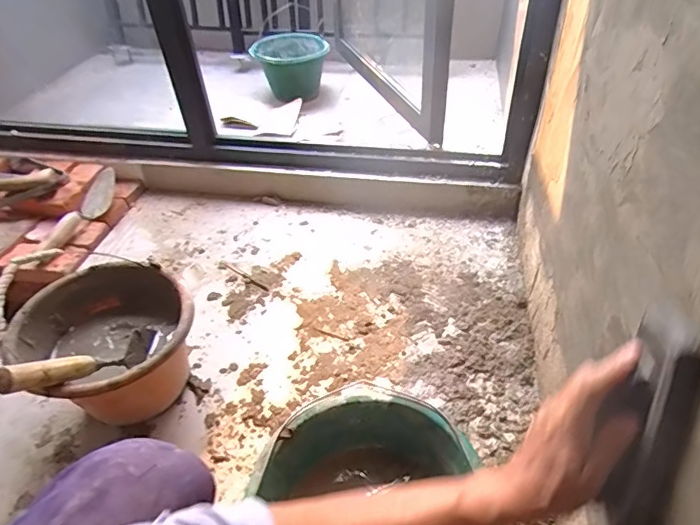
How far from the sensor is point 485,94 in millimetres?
1761

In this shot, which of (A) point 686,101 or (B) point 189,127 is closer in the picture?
(A) point 686,101

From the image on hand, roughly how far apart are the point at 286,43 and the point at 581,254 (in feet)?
5.118

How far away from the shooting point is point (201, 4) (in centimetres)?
237.7

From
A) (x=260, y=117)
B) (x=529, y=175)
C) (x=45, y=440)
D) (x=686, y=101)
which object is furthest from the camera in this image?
(x=260, y=117)

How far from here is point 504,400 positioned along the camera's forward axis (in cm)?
77.6

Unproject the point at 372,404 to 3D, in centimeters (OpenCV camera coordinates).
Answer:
(3.0, 17.6, 60.0)

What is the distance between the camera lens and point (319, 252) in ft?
3.537

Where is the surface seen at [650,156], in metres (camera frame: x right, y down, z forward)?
(0.276, -0.098, 0.423)

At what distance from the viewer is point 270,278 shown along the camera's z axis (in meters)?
1.024

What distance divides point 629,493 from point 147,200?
1.162 m

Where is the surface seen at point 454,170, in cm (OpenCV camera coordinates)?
(24.7, -21.7, 112.3)

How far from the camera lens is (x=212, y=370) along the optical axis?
33.81 inches

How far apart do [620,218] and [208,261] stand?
2.736 feet

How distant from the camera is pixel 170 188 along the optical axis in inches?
48.57

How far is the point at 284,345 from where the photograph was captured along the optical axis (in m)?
0.893

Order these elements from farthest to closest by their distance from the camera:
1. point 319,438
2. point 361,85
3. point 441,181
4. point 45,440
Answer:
point 361,85, point 441,181, point 45,440, point 319,438

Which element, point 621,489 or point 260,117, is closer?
point 621,489

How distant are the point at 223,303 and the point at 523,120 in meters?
0.737

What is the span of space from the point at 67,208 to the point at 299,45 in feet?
3.661

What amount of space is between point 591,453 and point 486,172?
32.87 inches

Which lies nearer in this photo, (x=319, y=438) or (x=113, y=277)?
(x=319, y=438)

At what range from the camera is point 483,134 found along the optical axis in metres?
1.548
